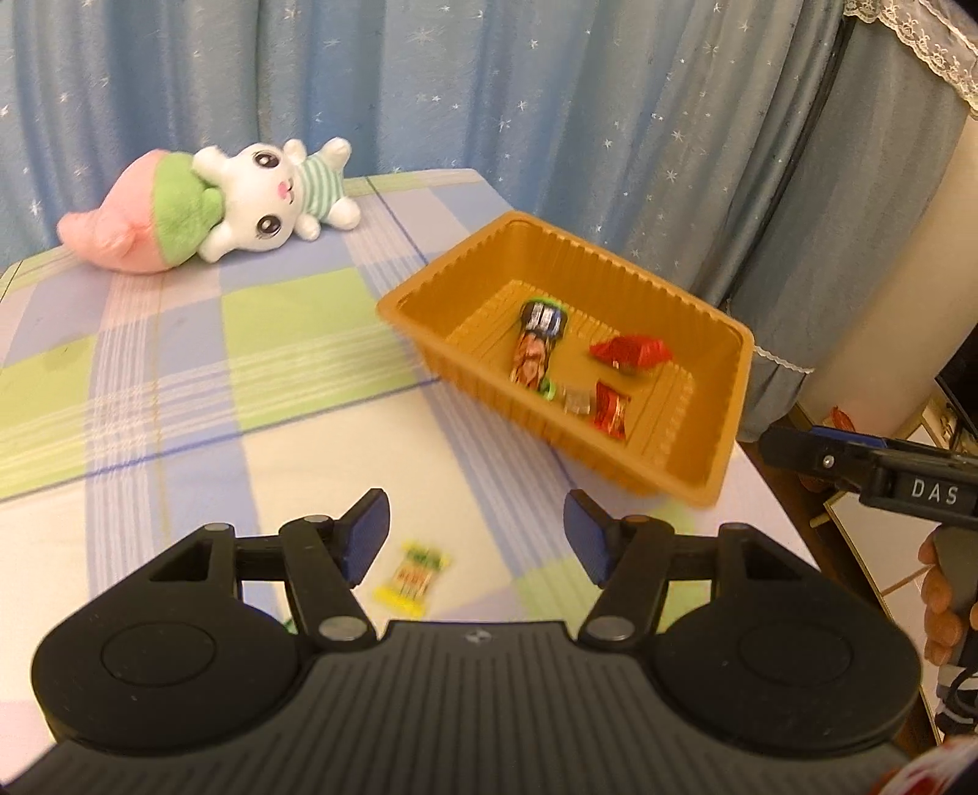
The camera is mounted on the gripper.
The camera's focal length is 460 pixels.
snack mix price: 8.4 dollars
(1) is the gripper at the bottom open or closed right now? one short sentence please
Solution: the gripper is open.
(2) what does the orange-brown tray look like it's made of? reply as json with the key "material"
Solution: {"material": "plastic"}
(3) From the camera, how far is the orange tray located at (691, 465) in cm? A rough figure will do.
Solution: 30 centimeters
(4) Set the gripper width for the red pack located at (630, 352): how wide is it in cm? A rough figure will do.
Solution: 3 centimeters
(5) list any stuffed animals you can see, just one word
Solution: bunny
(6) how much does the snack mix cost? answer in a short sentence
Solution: the snack mix costs 8.4 dollars.
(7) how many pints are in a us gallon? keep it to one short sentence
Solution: there are 8 pints in a us gallon.
